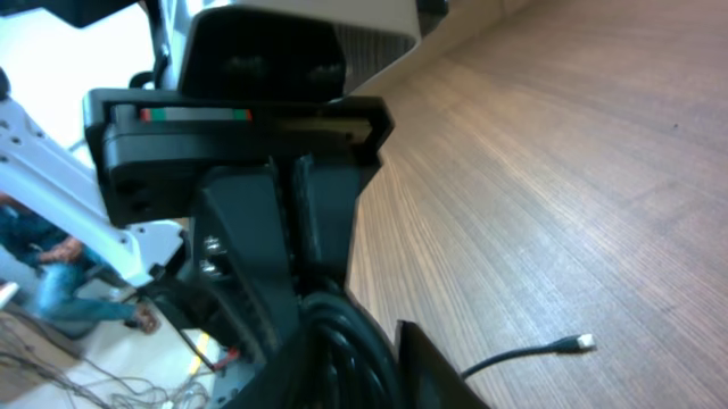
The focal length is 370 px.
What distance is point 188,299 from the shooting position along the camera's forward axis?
368 mm

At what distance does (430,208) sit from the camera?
1.600 ft

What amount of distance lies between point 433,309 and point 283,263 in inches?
11.79

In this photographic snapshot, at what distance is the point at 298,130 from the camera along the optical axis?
4.58 inches

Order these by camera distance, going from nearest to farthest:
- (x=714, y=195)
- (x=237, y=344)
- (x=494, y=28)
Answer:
(x=714, y=195) → (x=237, y=344) → (x=494, y=28)

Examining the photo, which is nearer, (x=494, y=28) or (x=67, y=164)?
(x=67, y=164)

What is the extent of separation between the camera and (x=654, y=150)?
373 millimetres

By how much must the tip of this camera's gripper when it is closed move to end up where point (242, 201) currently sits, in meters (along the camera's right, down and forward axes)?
(-0.032, -0.035, 0.007)

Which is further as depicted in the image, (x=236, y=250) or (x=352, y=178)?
(x=352, y=178)

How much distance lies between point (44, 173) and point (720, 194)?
1.885ft

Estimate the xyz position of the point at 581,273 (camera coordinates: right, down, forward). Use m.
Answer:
(0.194, 0.061, 0.320)

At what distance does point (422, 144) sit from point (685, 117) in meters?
0.33

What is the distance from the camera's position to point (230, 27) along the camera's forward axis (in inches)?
2.80

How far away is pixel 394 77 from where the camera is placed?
874mm

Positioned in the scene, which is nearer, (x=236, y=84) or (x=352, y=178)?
(x=236, y=84)

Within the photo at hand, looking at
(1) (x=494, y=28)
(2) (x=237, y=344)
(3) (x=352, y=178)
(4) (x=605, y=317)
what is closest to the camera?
(3) (x=352, y=178)

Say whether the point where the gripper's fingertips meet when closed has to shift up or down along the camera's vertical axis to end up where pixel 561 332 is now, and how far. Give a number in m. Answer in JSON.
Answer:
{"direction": "down", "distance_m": 0.069}

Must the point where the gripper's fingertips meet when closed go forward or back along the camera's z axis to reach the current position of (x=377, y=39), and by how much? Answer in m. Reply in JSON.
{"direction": "back", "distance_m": 0.017}

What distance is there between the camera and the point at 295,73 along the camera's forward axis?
9.4 centimetres

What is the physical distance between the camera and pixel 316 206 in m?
0.11

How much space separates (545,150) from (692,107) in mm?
145

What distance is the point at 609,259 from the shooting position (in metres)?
0.32

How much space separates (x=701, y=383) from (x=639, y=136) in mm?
263

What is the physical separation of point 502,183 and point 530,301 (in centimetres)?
17.1

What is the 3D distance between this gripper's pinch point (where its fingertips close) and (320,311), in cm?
1.2

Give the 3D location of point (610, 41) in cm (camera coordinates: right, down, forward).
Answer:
(38.0, -24.7, 55.5)

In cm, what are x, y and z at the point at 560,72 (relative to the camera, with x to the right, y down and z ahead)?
(30.8, -20.3, 56.4)
